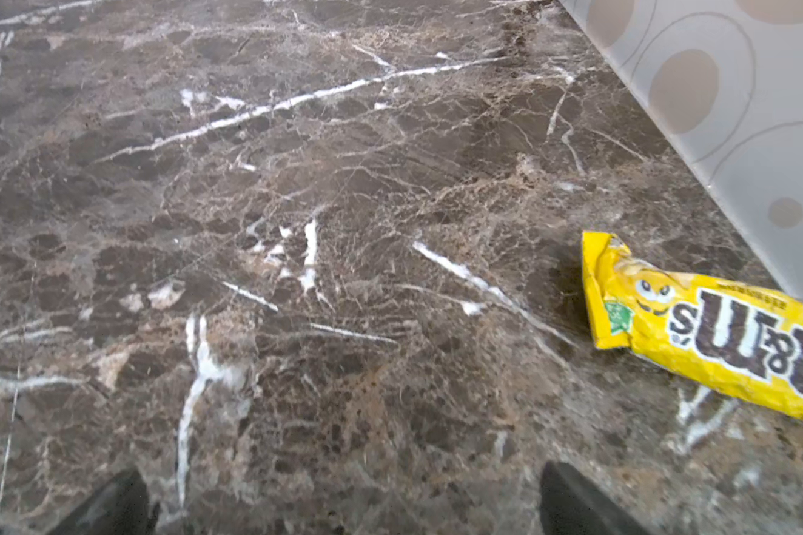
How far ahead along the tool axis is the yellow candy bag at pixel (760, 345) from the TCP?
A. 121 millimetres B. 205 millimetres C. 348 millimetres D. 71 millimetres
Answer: D. 71 millimetres
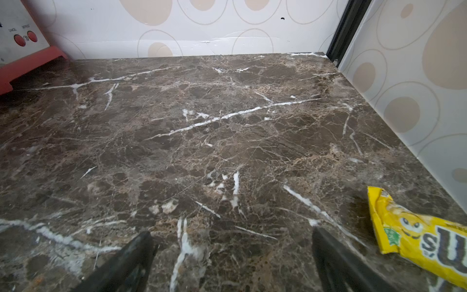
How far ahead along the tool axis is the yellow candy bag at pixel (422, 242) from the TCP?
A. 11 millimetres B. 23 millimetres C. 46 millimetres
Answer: B. 23 millimetres
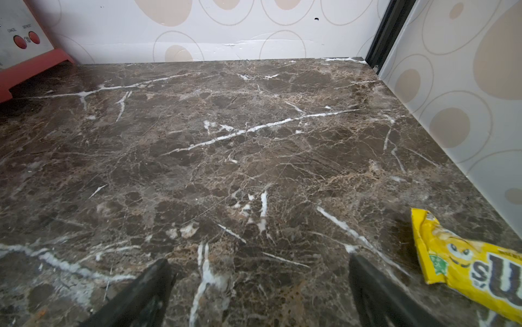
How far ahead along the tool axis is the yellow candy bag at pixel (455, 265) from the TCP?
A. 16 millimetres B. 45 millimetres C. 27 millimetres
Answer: C. 27 millimetres
